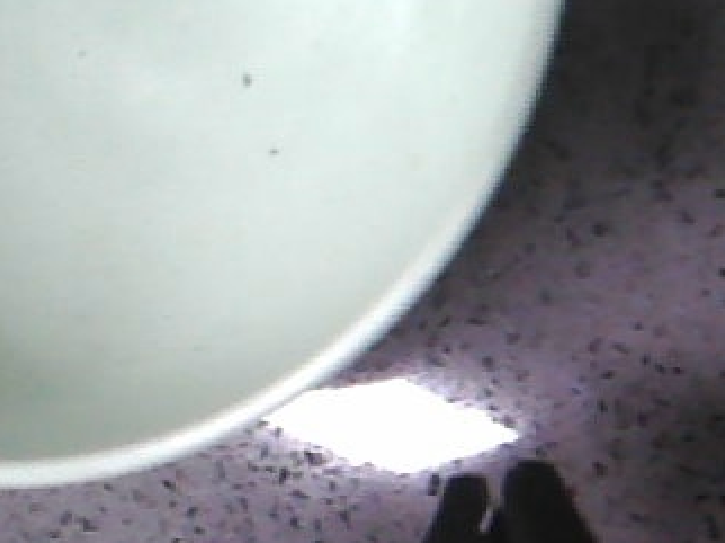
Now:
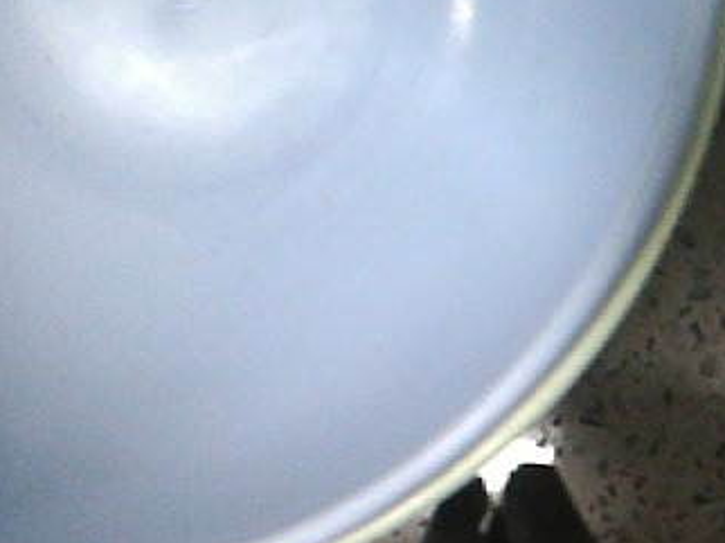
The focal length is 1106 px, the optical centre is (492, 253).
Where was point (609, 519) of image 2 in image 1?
[494, 408]
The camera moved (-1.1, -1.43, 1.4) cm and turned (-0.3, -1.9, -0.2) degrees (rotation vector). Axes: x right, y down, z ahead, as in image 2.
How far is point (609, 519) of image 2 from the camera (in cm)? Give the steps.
Match in image 1: (494, 408)
Lens distortion: small
With the camera's turn undone = (494, 408) rotated by (0.3, 1.9, 0.2) degrees = (530, 402)
Parallax in y = 402 - 519 = -117 px
Pixels from centre = 402 - 253 = 149 px
Depth = (focal length · move down - pixels from centre · move ahead) / parallax = (1106 · (-1.43) - 149 · 1.4) / (-117) = (-1581.58 - 208.6) / (-117) = -1790.18 / (-117) = 15.3 cm
